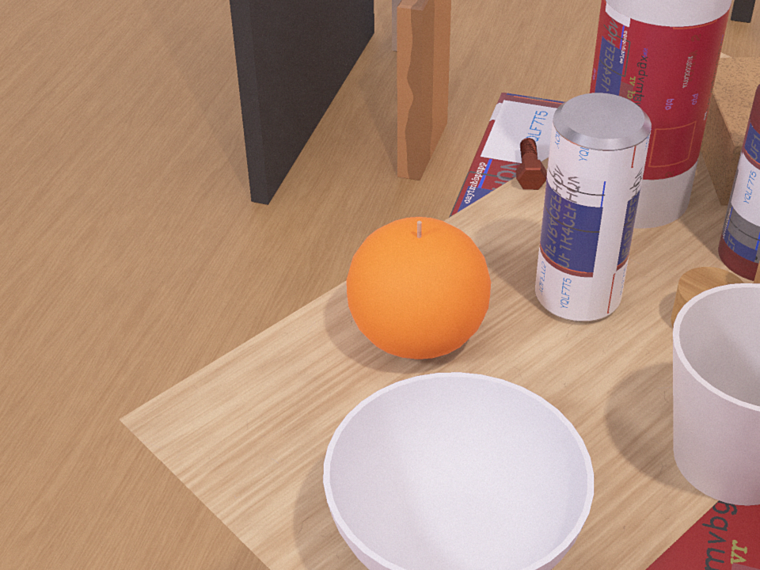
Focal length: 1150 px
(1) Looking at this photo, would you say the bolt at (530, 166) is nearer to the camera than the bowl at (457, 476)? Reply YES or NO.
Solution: NO
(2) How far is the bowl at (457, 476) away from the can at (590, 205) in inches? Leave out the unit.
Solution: 6.5
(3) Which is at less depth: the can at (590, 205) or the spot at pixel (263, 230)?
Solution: can at (590, 205)
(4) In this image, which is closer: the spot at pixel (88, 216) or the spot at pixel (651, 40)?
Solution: spot at pixel (651, 40)
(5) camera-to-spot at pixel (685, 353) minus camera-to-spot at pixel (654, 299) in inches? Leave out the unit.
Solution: -4.6
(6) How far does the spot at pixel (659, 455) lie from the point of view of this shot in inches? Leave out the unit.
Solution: 24.4
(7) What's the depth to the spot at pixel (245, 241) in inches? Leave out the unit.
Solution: 84.2
